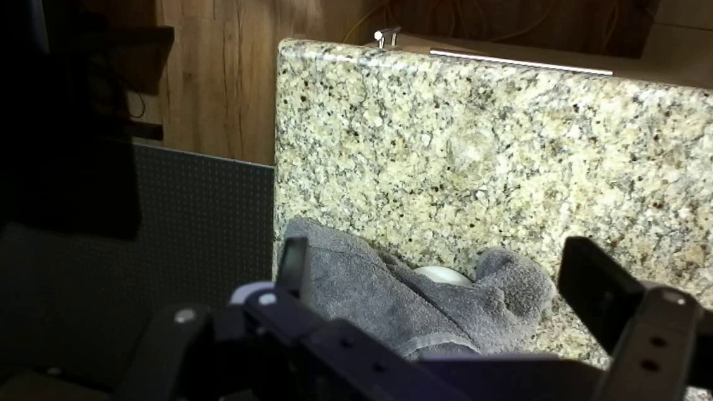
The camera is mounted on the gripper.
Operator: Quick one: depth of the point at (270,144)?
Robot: Depth: 1.523 metres.
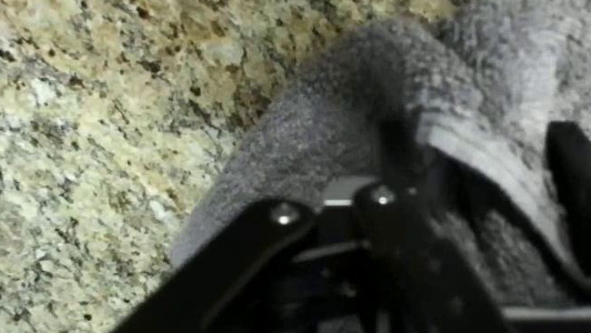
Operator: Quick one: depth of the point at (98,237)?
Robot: Depth: 0.389 metres.
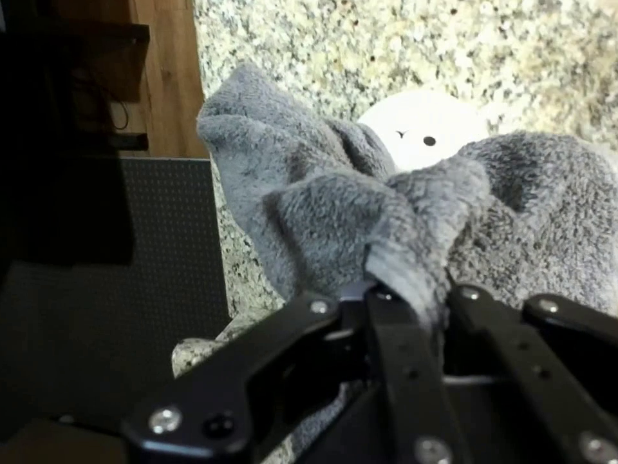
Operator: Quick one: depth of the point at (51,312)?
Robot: Depth: 1.993 metres.
